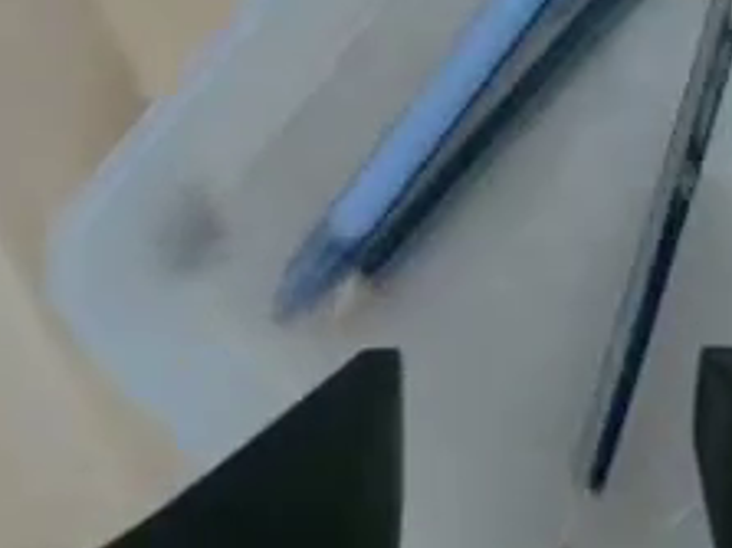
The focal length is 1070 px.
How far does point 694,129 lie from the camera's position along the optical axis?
206mm

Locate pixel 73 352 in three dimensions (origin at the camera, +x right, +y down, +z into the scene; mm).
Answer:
(-65, 17, 245)

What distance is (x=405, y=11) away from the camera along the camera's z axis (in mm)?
223

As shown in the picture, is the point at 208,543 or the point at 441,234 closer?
the point at 208,543

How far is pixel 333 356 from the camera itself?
22.7cm

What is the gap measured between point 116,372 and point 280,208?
5.3cm

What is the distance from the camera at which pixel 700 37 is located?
205 millimetres

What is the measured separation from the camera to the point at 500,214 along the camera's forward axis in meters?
0.217

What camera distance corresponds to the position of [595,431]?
8.37 inches

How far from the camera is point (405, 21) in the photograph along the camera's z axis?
223 mm

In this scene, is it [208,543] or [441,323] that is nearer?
[208,543]

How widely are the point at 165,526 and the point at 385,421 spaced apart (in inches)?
0.99

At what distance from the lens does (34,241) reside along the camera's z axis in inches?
9.69

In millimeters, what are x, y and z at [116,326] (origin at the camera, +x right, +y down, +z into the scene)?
(-55, 11, 242)

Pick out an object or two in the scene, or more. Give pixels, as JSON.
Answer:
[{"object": "clear bin", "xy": [211, 234]}]

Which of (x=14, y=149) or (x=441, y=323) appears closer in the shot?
(x=441, y=323)

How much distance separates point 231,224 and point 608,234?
0.081 metres

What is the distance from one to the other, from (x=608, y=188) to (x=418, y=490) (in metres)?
0.073
